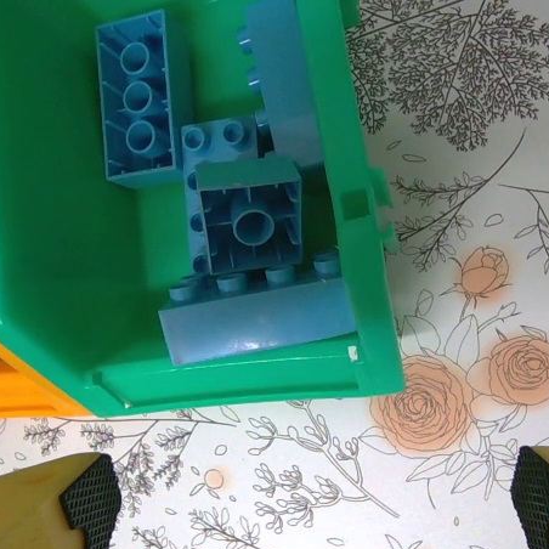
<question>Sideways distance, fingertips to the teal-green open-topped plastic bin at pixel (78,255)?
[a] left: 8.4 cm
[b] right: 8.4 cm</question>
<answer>a</answer>
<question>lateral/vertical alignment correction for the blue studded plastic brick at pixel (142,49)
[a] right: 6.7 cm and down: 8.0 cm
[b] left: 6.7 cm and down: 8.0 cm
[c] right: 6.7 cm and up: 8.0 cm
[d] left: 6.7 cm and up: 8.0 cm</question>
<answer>d</answer>
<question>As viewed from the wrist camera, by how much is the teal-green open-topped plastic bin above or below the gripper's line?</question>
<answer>Up: 1.2 cm</answer>
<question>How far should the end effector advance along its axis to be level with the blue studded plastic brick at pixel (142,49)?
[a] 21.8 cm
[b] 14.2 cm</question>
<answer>b</answer>
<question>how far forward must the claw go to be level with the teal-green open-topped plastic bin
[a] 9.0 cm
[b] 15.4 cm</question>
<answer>a</answer>
